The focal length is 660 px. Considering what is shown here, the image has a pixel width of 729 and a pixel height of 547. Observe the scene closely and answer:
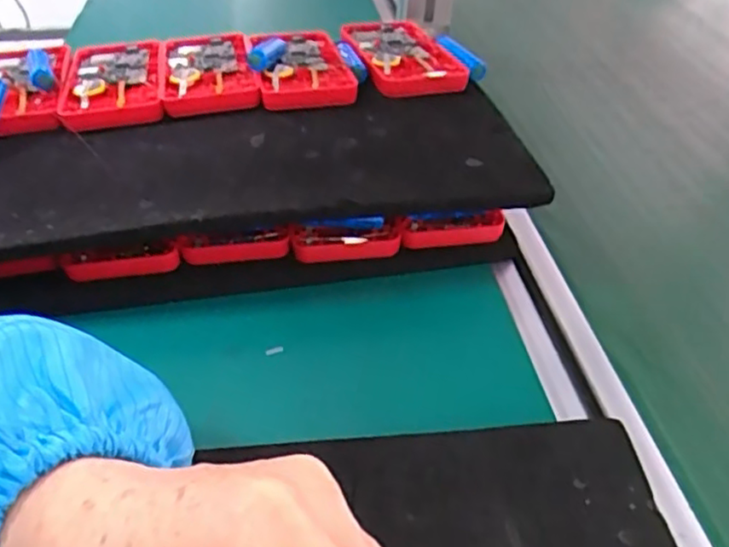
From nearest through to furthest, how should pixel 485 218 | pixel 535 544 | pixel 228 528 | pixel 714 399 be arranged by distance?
pixel 228 528 < pixel 535 544 < pixel 714 399 < pixel 485 218

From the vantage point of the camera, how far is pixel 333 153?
1.261 feet

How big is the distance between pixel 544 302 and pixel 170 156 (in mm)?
226

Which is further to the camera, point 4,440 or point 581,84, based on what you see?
point 581,84

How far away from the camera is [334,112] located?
1.376 ft

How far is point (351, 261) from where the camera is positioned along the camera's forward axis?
0.376 meters

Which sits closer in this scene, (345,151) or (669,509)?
(669,509)

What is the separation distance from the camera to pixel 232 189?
14.18 inches

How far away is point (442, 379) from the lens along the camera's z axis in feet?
1.283

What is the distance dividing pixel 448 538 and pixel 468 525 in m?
0.010

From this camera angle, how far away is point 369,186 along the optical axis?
0.358 meters

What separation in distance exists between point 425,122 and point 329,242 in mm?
111

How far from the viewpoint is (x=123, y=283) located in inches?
14.22

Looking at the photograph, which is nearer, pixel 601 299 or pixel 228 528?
pixel 228 528

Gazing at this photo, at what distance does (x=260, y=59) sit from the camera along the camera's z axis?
1.399 ft

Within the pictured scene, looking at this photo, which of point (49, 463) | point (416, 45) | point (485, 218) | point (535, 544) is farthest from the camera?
point (416, 45)

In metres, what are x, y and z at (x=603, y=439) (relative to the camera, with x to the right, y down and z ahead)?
(0.104, 0.073, 0.289)

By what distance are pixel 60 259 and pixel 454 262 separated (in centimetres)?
21.5

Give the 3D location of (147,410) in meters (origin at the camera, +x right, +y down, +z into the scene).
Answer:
(-0.077, 0.048, 0.236)

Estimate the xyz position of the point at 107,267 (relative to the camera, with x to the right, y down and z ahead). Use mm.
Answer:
(-136, -3, 355)

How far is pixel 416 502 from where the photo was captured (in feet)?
0.867

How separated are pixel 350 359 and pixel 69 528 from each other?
22.9 centimetres

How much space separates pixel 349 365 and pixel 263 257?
8.0 cm
